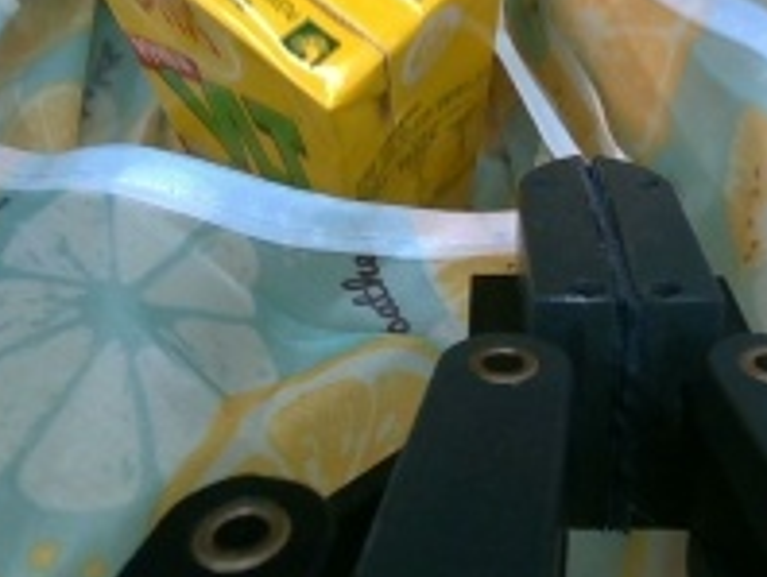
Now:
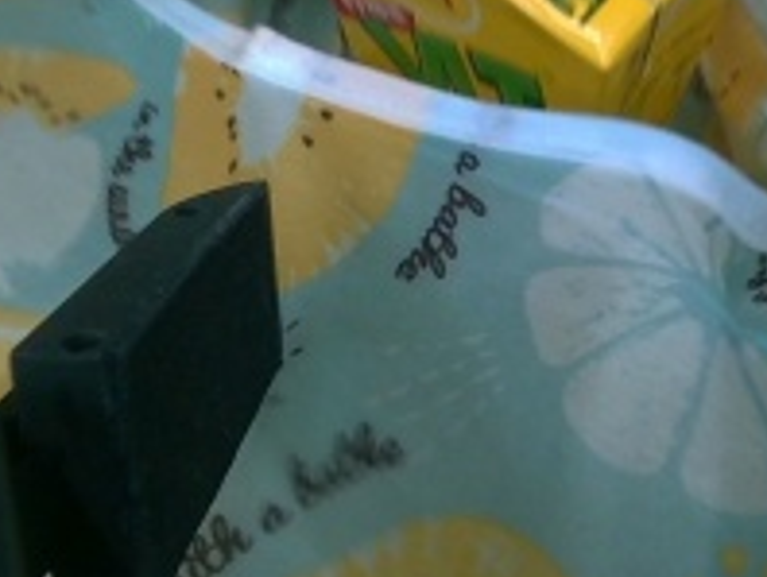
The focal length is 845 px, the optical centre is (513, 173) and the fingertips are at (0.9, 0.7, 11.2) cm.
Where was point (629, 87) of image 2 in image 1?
[388, 135]
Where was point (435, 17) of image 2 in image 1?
[211, 66]
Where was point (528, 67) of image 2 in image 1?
[284, 111]
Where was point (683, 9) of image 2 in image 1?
[427, 63]
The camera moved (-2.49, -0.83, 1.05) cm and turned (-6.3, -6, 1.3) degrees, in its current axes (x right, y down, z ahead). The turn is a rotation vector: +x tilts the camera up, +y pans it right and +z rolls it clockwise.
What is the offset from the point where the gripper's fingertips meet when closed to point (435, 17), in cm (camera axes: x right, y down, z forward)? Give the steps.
Same point in image 1: (211, 66)
Lens distortion: small
Corrected for the turn = (211, 66) rotated by (6.3, 6, -1.3) degrees = (299, -19)
Parallax in x = 299 - 435 = -136 px
Pixels from centre = 299 - 513 = -214 px
Depth = (focal length × move right - pixels from centre × move ahead) / parallax = (845 × (-2.49) - (-214) × 1.05) / (-136) = (-2104.05 - (-224.7)) / (-136) = -1879.35 / (-136) = 13.8 cm
Right of the camera = (x - centre x) × depth / focal length = (435 - 513) × 13.8 / 845 = -1.3 cm
Down from the camera = (y - centre y) × depth / focal length = (17 - 173) × 13.8 / 845 = -2.5 cm
Offset = (right, down, depth) - fingertips = (-1.3, -2.5, 13.8) - (0.9, 0.7, 11.2) = (-2.2, -3.2, 2.6) cm
Between the fingers? no
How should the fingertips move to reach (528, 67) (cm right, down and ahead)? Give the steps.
Same point in image 1: (284, 111)
Lens distortion: small
Corrected for the turn = (284, 111) rotated by (6.3, 6, -1.3) degrees = (372, 23)
Parallax in x = 372 - 528 = -156 px
Pixels from centre = 372 - 513 = -141 px
Depth = (focal length × move right - pixels from centre × move ahead) / parallax = (845 × (-2.49) - (-141) × 1.05) / (-156) = (-2104.05 - (-148.05)) / (-156) = -1956 / (-156) = 12.5 cm
Right of the camera = (x - centre x) × depth / focal length = (528 - 513) × 12.5 / 845 = 0.2 cm
Down from the camera = (y - centre y) × depth / focal length = (67 - 173) × 12.5 / 845 = -1.6 cm
Offset = (right, down, depth) - fingertips = (0.2, -1.6, 12.5) - (0.9, 0.7, 11.2) = (-0.7, -2.3, 1.3) cm
Between the fingers? no
